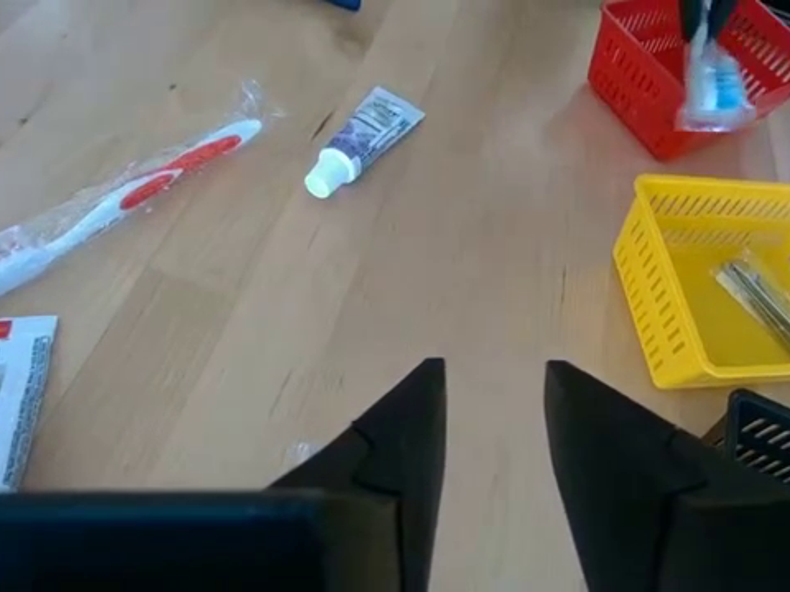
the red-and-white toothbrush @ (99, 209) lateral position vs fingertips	left: 18 centimetres
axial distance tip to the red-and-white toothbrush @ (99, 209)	16 centimetres
